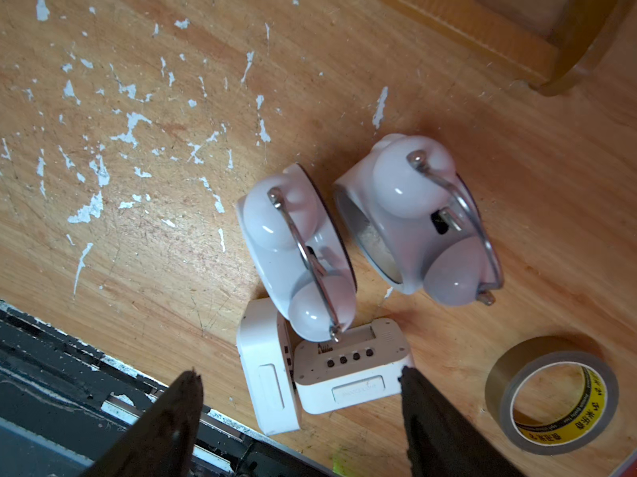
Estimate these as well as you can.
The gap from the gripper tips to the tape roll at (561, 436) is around 30.7cm.
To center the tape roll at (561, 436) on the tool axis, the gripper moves 23.8cm right and 17.7cm down.
